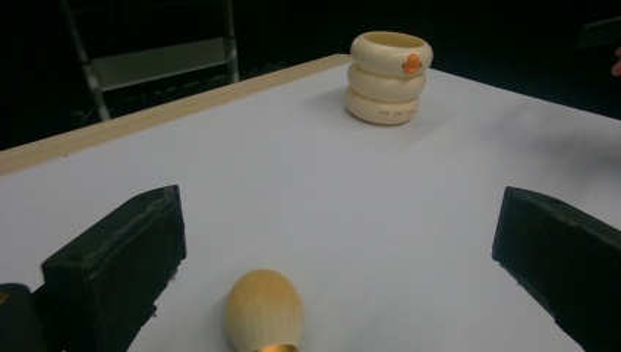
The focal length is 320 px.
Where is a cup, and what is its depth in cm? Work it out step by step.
Pixel: (391, 55)
Opposite edges: (347, 73), (426, 83)
Size in the image = √((426 − 347)² + (83 − 73)²) = 80 px
Physical size ≈ 10.0 cm
Depth = focal length × physical size ÷ size in the image = 320 × 10.0 ÷ 80 = 40.0 cm
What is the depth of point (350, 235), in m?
0.268
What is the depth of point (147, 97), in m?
1.856
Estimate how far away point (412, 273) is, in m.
0.240
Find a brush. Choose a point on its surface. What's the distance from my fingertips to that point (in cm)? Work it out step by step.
Where the fingertips would meet: pixel (337, 197), depth ≈ 11.4 cm
Brush: pixel (264, 313), depth ≈ 17.7 cm
Forward = object depth − fingertip depth = 17.7 − 11.4 = 6.3 cm
Right of the fingertips ≈ -3.5 cm
Down from the fingertips ≈ 6.9 cm
Straight-line distance = √(forward² + right² + down²) = √(6.3² + (-3.5)² + 6.9²) = 10.0 cm
